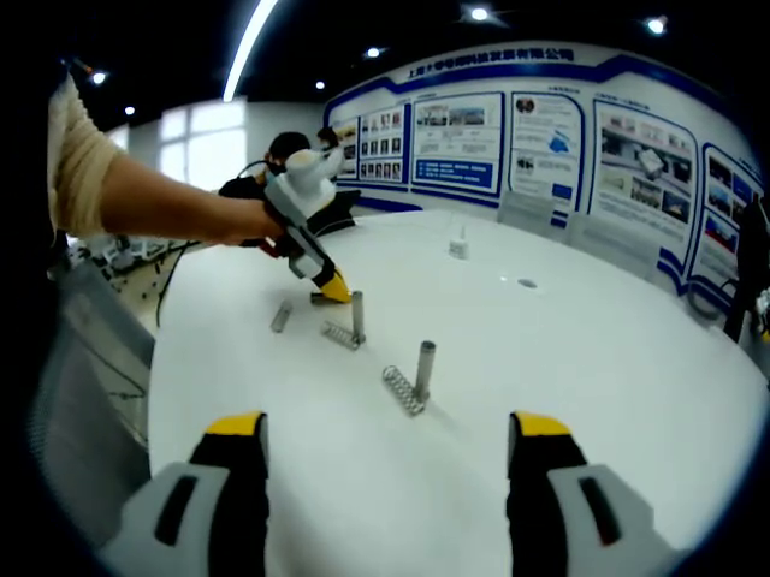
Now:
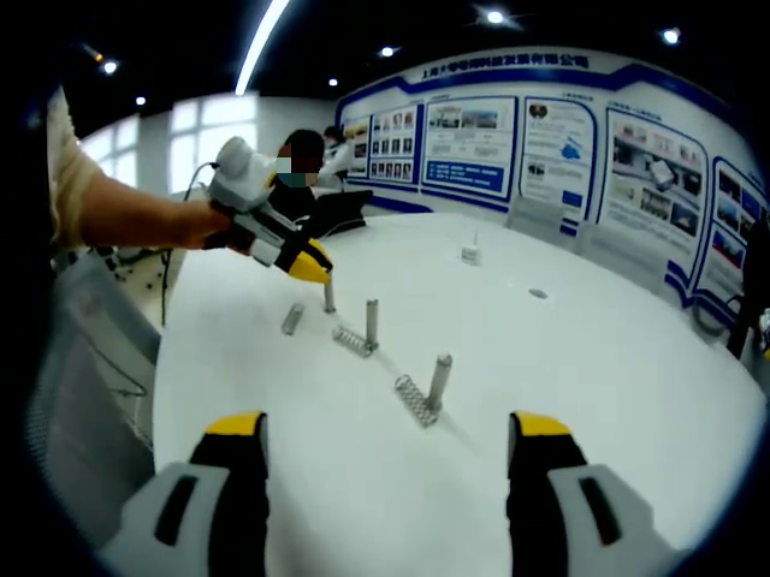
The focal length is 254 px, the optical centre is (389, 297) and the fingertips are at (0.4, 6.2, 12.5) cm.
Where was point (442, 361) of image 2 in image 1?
[424, 347]
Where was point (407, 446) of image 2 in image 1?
[397, 437]
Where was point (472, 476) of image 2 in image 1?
[463, 464]
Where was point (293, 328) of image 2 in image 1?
[283, 326]
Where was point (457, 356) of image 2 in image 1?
[442, 345]
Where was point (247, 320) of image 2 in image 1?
[238, 318]
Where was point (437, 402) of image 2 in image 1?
[424, 390]
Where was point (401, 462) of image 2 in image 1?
[390, 451]
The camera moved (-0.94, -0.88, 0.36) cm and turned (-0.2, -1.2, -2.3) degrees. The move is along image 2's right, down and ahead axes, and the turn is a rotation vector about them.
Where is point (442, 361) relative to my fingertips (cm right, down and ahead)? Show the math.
Match in image 1: (424, 347)
Lens distortion: small
Corrected for the turn = (424, 347) rotated by (0.2, 1.2, 2.3) degrees = (427, 348)
Disparity in x = 427 - 442 = -15 px
Pixels from centre = 427 - 389 = 38 px
Depth = (focal length * move right - pixels from centre * move ahead) / disparity = (254 * (-0.94) - 38 * 0.36) / (-15) = (-238.76 - 13.68) / (-15) = -252.44 / (-15) = 16.8 cm
Right of the camera: about 3.7 cm
Down from the camera: about 4.5 cm
Offset = (right, down, depth) - fingertips = (3.7, 4.5, 16.8) - (0.4, 6.2, 12.5) = (3.3, -1.7, 4.3) cm
Between the fingers? no
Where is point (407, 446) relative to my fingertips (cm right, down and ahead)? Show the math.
Match in image 1: (397, 437)
Lens distortion: too large to triangulate
Depth by eye: about 16.9 cm
Right of the camera: about 1.4 cm
Down from the camera: about 11.4 cm
Offset = (right, down, depth) - fingertips = (1.4, 11.4, 16.9) - (0.4, 6.2, 12.5) = (1.0, 5.2, 4.4) cm
Between the fingers? no
